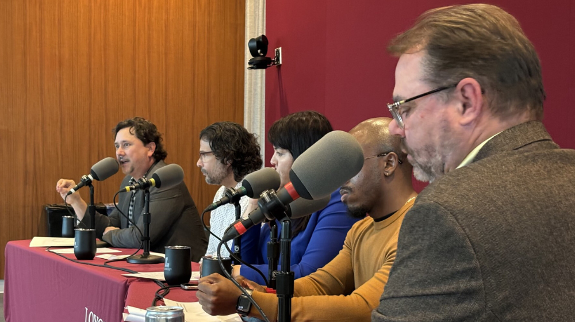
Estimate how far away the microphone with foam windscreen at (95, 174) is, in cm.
285.5
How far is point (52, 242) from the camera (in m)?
2.984
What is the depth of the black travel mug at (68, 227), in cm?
318.4
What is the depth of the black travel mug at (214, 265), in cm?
167.8
